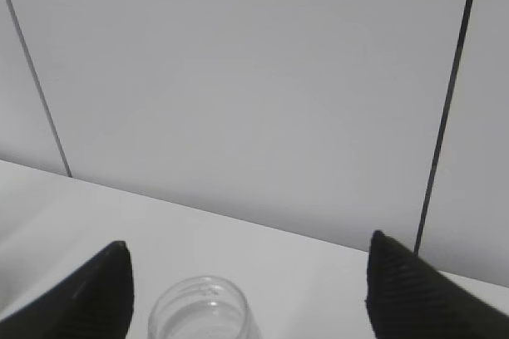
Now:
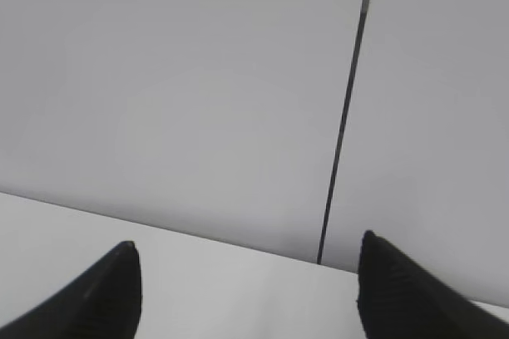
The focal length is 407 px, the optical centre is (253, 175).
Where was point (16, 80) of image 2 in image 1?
[118, 68]
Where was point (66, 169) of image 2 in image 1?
[156, 161]
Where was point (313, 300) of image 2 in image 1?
hidden
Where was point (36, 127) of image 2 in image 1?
[132, 117]
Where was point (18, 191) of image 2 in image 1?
[109, 186]
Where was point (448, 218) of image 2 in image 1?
out of view
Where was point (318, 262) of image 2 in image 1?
hidden
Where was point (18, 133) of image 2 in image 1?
[115, 124]
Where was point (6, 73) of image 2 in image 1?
[110, 62]
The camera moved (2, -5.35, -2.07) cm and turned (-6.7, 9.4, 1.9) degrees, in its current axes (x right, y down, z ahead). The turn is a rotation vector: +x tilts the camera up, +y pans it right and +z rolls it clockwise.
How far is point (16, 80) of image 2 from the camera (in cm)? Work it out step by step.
In image 1: (118, 68)
Lens distortion: small
With the camera's turn undone = (118, 68) rotated by (6.7, -9.4, -1.9) degrees = (27, 11)
Disparity in y = 11 - 80 = -69 px
Pixels from centre = 11 - 175 = -164 px
Depth = (focal length * move down - pixels from centre * move ahead) / disparity = (407 * (-5.35) - (-164) * (-2.07)) / (-69) = (-2177.45 - 339.48) / (-69) = -2516.93 / (-69) = 36.5 cm
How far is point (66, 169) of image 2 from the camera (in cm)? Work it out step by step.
In image 1: (156, 161)
Lens distortion: small
With the camera's turn undone = (156, 161) rotated by (6.7, -9.4, -1.9) degrees = (79, 115)
Disparity in y = 115 - 169 = -54 px
Pixels from centre = 115 - 175 = -60 px
Depth = (focal length * move down - pixels from centre * move ahead) / disparity = (407 * (-5.35) - (-60) * (-2.07)) / (-54) = (-2177.45 - 124.2) / (-54) = -2301.65 / (-54) = 42.6 cm
